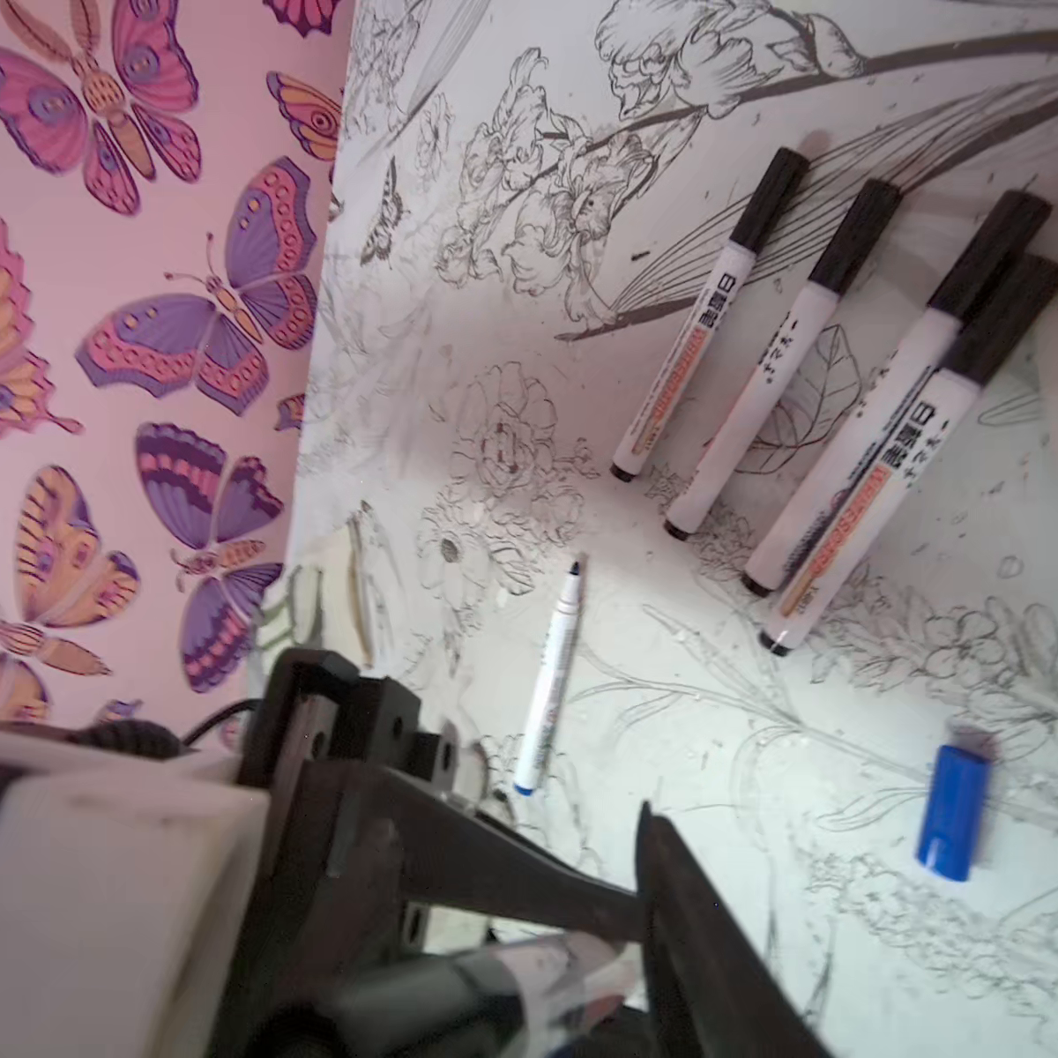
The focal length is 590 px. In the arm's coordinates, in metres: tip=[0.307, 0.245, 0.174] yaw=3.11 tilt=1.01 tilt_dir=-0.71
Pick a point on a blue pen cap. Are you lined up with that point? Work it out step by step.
Blue pen cap: pixel (956, 811)
Going straight down, the gripper lands at: (904, 720)
Gap right in the picture ≈ 0.016 m
Gap up in the picture ≈ -0.021 m
Picture right, in the arm's axes = (cos(yaw), sin(yaw)) = (cos(3.11), sin(3.11)) = (-1.000, 0.032)
Picture up, in the arm's axes = (-sin(yaw), cos(yaw)) = (-0.032, -1.000)
Move = gap right × picture right + gap up × picture up = 0.016 × (-1.000, 0.032) + (-0.021) × (-0.032, -1.000) = (-0.015, 0.022) m
New position = tip + move = (0.307, 0.245) + (-0.015, 0.022) = (0.292, 0.267) m
Length of the move = √((-0.015)² + 0.022²) = 0.027 m
Lined up (within 0.02 m)? 0.027 ≥ 0.02, so no
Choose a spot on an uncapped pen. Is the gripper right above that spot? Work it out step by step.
Uncapped pen: pixel (550, 679)
Going straight down, the gripper lands at: (904, 720)
Gap right in the picture ≈ -0.164 m
Gap up in the picture ≈ -0.007 m (measured in the arm's xy plane; from this camera angle, the point appears above the landing spot)
Picture right, in the arm's axes = (cos(yaw), sin(yaw)) = (cos(3.11), sin(3.11)) = (-1.000, 0.032)
Picture up, in the arm's axes = (-sin(yaw), cos(yaw)) = (-0.032, -1.000)
Move = gap right × picture right + gap up × picture up = -0.164 × (-1.000, 0.032) + (-0.007) × (-0.032, -1.000) = (0.164, 0.002) m
New position = tip + move = (0.307, 0.245) + (0.164, 0.002) = (0.471, 0.247) m
Length of the move = √(0.164² + 0.002²) = 0.164 m
Lined up (within 0.02 m)? 0.164 ≥ 0.02, so no
